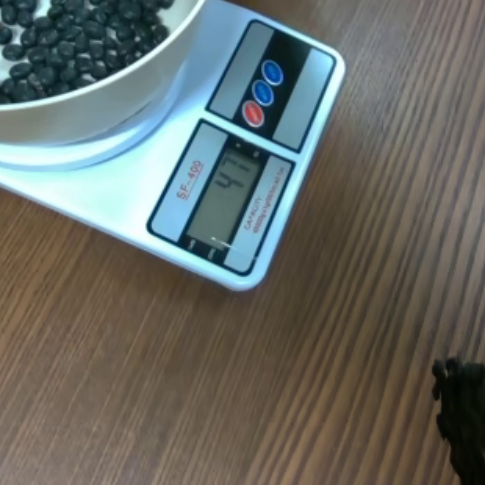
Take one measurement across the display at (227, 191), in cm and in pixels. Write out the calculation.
Real size: about 5.1 cm
Endpoints: (205, 243), (244, 155)
Apparent size = sqrt((244 - 205)^2 + (243 - 155)^2) = 96 px
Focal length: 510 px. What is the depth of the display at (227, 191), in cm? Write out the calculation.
Distance from the camera = focal length * real size / apparent size = 510 * 5.1 / 96 = 27.1 cm
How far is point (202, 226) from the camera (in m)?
0.251
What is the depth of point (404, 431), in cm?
24.1
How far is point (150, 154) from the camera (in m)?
0.259
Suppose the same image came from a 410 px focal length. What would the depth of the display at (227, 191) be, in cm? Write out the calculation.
Distance from the camera = focal length * real size / apparent size = 410 * 5.1 / 96 = 21.8 cm
